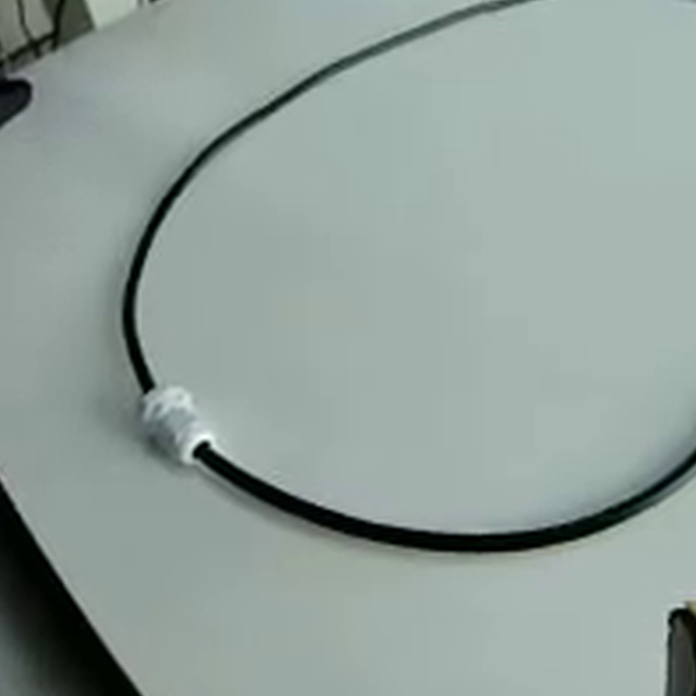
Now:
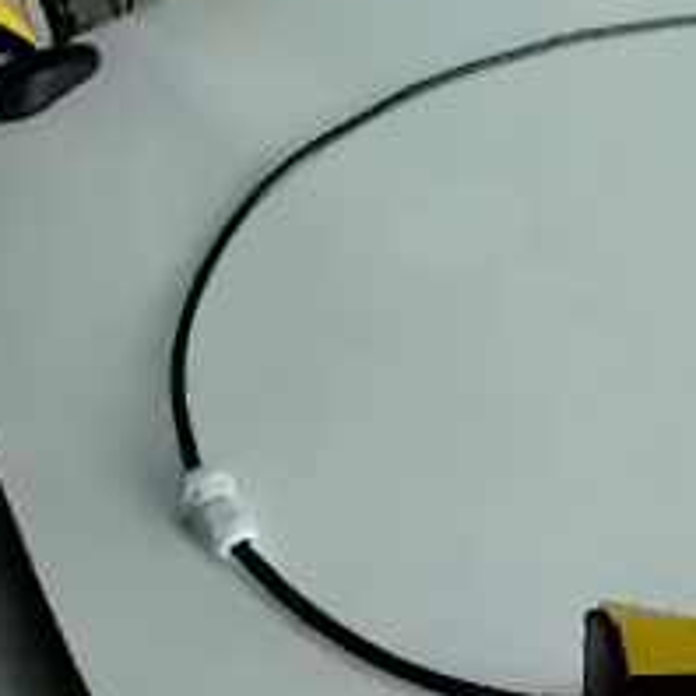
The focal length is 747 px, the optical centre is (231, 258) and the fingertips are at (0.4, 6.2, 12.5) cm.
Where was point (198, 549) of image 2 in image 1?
[163, 461]
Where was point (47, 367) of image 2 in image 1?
[11, 340]
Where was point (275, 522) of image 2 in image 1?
[229, 427]
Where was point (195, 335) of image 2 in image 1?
[142, 283]
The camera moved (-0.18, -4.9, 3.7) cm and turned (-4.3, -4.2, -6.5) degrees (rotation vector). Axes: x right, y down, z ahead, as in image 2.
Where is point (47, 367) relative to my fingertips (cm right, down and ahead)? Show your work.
In image 1: (11, 340)
Lens distortion: small
Corrected for the turn = (11, 340) rotated by (4.3, 4.2, 6.5) degrees = (66, 261)
Disparity in y = 261 - 367 = -106 px
Pixels from centre = 261 - 258 = 3 px
Depth = (focal length * move down - pixels from centre * move ahead) / disparity = (747 * (-4.9) - 3 * 3.7) / (-106) = (-3660.3 - 11.1) / (-106) = -3671.4 / (-106) = 34.6 cm
Right of the camera ≈ -8.8 cm
Down from the camera ≈ 5.2 cm
Offset = (right, down, depth) - fingertips = (-8.8, 5.2, 34.6) - (0.4, 6.2, 12.5) = (-9.2, -1.0, 22.1) cm
Would closing now pinch that exact spot? no
